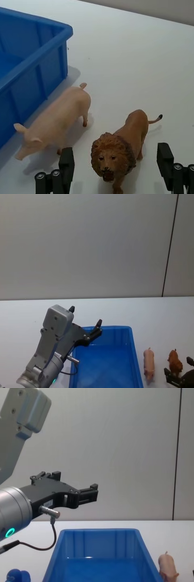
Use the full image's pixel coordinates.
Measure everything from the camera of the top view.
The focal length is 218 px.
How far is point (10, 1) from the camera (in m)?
0.50
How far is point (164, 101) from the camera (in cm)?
29.6
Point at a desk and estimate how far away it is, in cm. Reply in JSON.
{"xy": [182, 58], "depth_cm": 37.6}
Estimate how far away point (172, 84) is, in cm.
32.3
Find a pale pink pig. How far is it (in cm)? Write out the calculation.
Position in the image: (58, 121)
Endpoints: (18, 150), (90, 102)
Apparent size = √((90 - 18)² + (150 - 102)²) = 87 px
Actual size ≈ 8.4 cm
Distance from the camera = focal length × actual size / apparent size = 218 × 8.4 / 87 = 21.0 cm
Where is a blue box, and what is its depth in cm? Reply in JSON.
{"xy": [52, 65], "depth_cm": 26.7}
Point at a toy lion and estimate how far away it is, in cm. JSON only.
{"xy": [124, 142], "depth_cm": 17.1}
